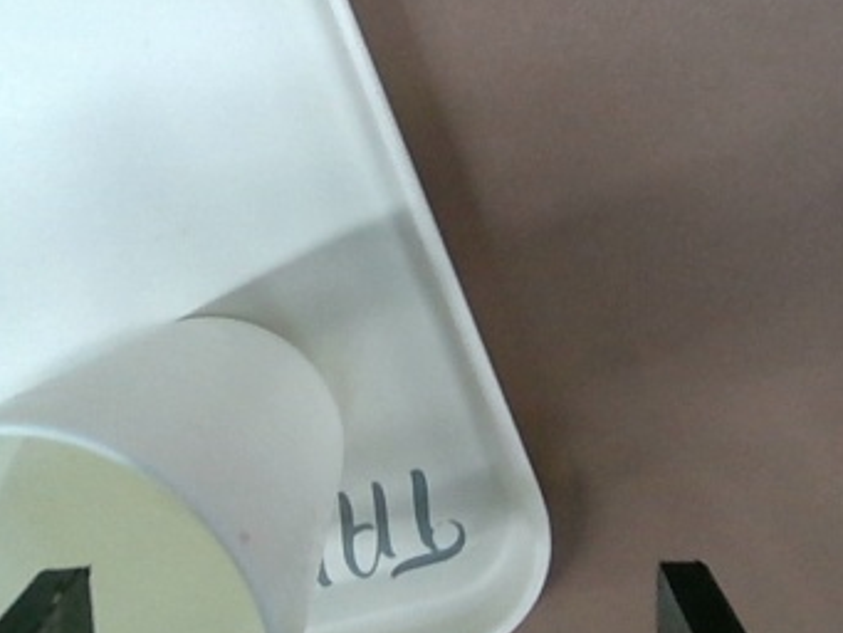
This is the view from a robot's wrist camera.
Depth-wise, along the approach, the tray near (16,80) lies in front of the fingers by 6.2 centimeters.
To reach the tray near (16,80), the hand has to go left.
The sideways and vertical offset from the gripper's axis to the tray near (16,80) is 8.4 centimeters to the left and 8.7 centimeters up.
